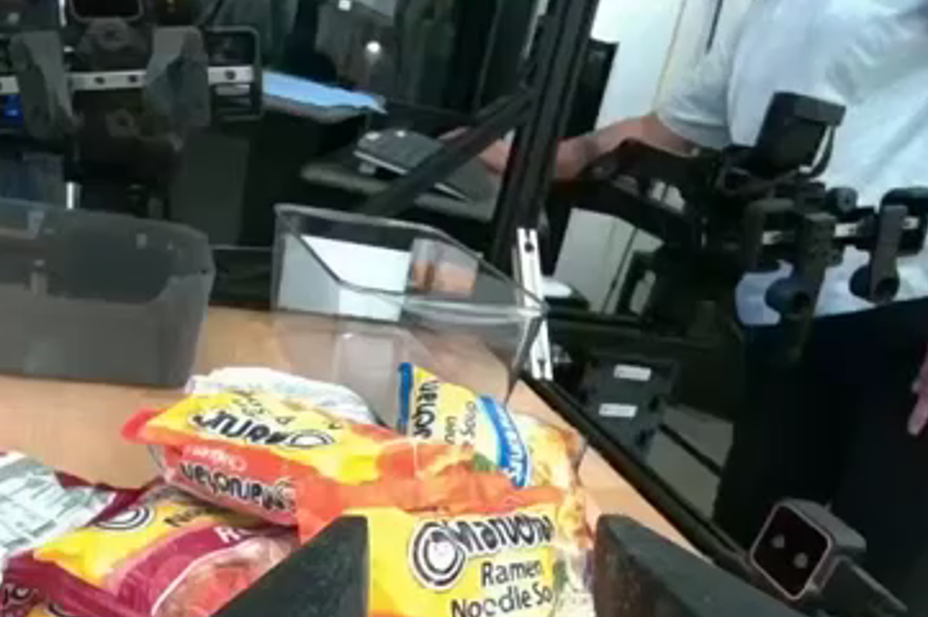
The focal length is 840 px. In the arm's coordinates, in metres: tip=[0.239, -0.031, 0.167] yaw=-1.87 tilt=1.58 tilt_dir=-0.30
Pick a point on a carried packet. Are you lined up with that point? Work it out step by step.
Carried packet: at (145, 572)
Where the gripper would land if it went straight down: below the picture
Gap right in the picture ≈ -0.076 m
Gap up in the picture ≈ 0.156 m
Picture right, in the arm's axes = (cos(yaw), sin(yaw)) = (cos(-1.87), sin(-1.87)) = (-0.295, -0.956)
Picture up, in the arm's axes = (-sin(yaw), cos(yaw)) = (0.956, -0.295)
Move = gap right * picture right + gap up * picture up = -0.076 * (-0.295, -0.956) + 0.156 * (0.956, -0.295) = (0.172, 0.027) m
New position = tip + move = (0.239, -0.031) + (0.172, 0.027) = (0.411, -0.004) m
Length of the move = sqrt(0.172^2 + 0.027^2) = 0.174 m
Lined up (within 0.02 m)? 0.174 >= 0.02, so no
